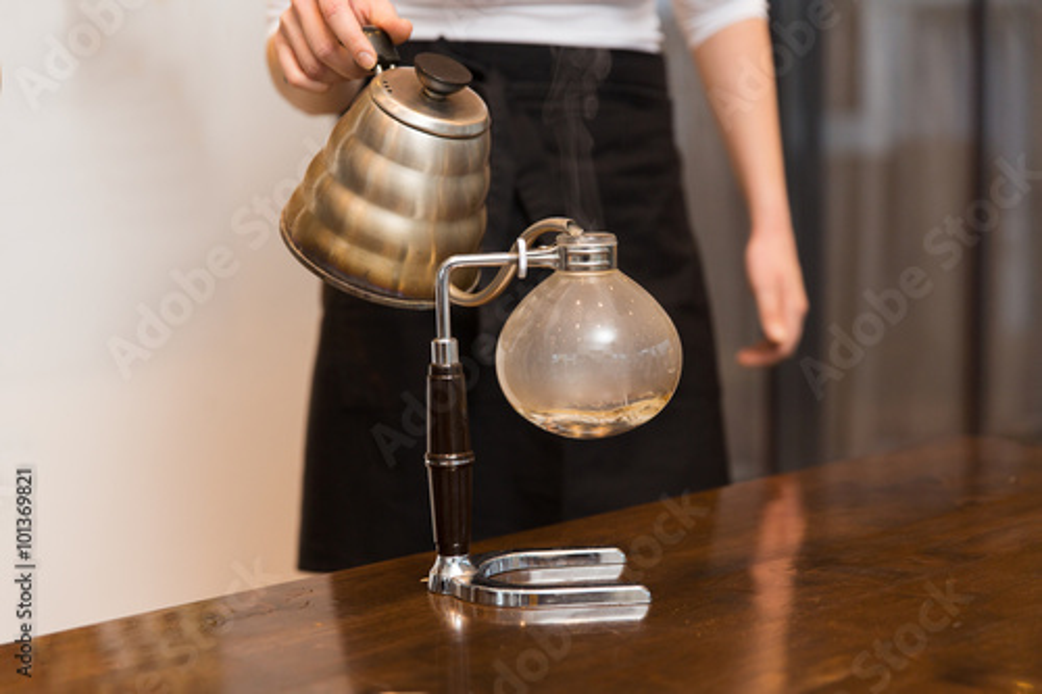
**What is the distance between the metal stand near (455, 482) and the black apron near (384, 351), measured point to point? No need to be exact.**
15 in.

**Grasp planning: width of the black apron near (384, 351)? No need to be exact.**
18 in.

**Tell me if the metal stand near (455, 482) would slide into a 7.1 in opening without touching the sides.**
Yes.

